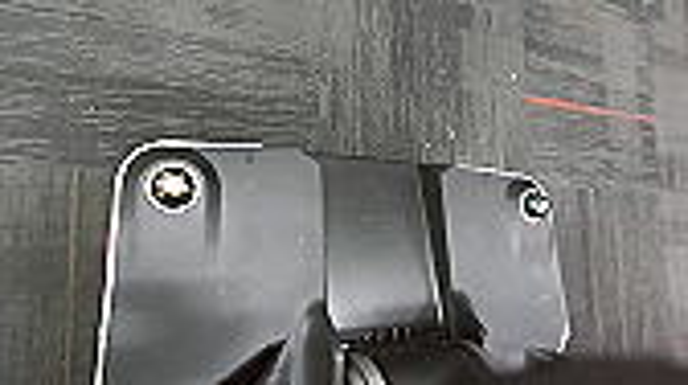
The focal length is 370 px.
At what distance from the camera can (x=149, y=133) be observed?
0.636 metres

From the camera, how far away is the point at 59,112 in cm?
58.4

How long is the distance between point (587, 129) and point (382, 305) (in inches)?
39.69

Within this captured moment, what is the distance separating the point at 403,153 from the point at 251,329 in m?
0.571

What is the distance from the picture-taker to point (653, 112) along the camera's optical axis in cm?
127.5

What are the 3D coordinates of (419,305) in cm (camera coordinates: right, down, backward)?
(11.5, 14.7, -52.5)

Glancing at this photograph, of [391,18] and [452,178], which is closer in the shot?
[452,178]

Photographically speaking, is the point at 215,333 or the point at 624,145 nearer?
the point at 215,333

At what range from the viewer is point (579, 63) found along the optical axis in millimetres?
1130

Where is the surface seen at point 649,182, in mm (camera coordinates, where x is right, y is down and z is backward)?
(1050, -70, -1234)

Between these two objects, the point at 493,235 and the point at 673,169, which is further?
the point at 673,169

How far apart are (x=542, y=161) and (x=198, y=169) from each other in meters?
0.964

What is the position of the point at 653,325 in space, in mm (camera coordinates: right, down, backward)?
(1022, 400, -1186)

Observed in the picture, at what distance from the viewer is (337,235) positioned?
1.636 ft

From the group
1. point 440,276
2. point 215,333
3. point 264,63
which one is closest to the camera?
point 215,333

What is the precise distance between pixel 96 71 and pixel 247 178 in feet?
1.293

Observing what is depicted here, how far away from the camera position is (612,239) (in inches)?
44.54

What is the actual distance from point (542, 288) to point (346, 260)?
13.34 inches

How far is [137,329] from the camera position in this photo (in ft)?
1.194

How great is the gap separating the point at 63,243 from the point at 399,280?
52.2 centimetres

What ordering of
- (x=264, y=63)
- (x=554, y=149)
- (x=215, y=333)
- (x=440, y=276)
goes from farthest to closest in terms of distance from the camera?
1. (x=554, y=149)
2. (x=264, y=63)
3. (x=440, y=276)
4. (x=215, y=333)

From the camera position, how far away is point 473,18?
97.0 cm

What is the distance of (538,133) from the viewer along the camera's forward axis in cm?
103.7
